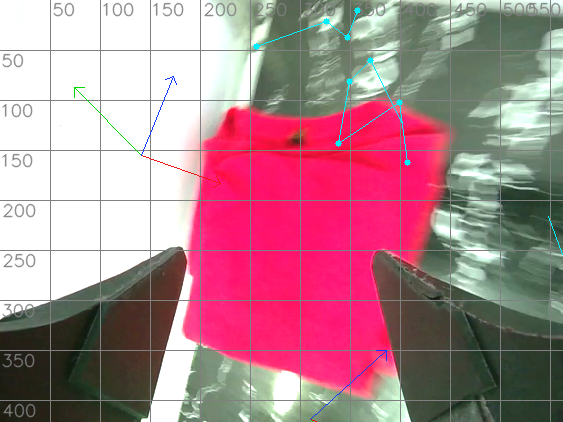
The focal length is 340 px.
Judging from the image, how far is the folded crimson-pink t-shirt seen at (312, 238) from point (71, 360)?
About 24.8cm
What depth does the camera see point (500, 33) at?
About 29.0cm
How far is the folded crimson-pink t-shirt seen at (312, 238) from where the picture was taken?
About 30.8cm
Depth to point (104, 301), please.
About 8.7cm
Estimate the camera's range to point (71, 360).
About 7.1cm
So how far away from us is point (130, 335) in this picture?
About 9.8cm
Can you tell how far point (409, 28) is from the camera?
About 30.9cm
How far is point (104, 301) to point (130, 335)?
About 1.7cm
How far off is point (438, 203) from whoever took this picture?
About 30.5cm
